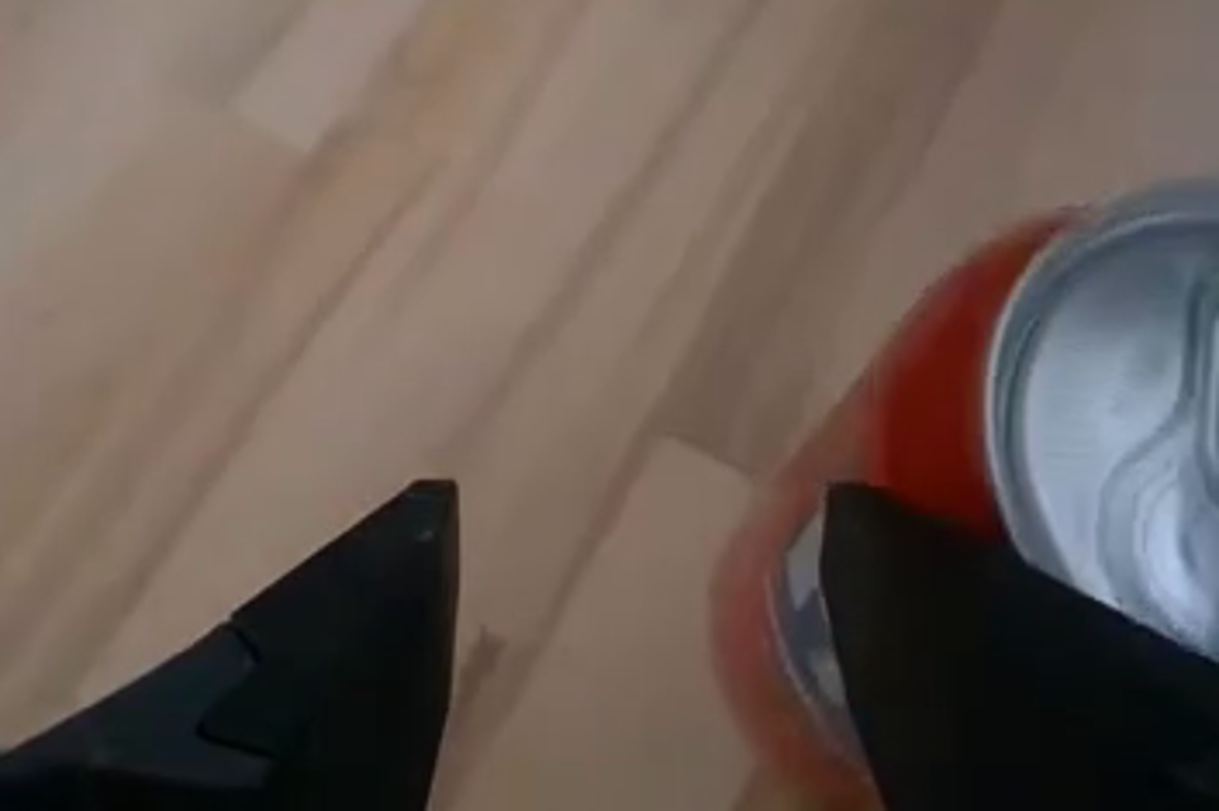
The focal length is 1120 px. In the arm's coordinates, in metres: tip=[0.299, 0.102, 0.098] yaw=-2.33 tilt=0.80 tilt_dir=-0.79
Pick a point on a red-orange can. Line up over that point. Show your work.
Red-orange can: pixel (899, 440)
Going straight down, the gripper lands at: (592, 700)
Error right in the image ≈ 0.021 m
Error up in the image ≈ 0.007 m
Image right, in the arm's axes = (cos(yaw), sin(yaw)) = (cos(-2.33), sin(-2.33)) = (-0.688, -0.725)
Image up, in the arm's axes = (-sin(yaw), cos(yaw)) = (0.725, -0.688)
Move = error right · image right + error up · image up = 0.021 · (-0.688, -0.725) + 0.007 · (0.725, -0.688) = (-0.009, -0.020) m
Target = tip + move = (0.299, 0.102) + (-0.009, -0.020) = (0.290, 0.082) m
Distance to move = √((-0.009)² + (-0.020)²) = 0.022 m
Lined up to begin with (within 0.02 m)? 0.022 ≥ 0.02, so no
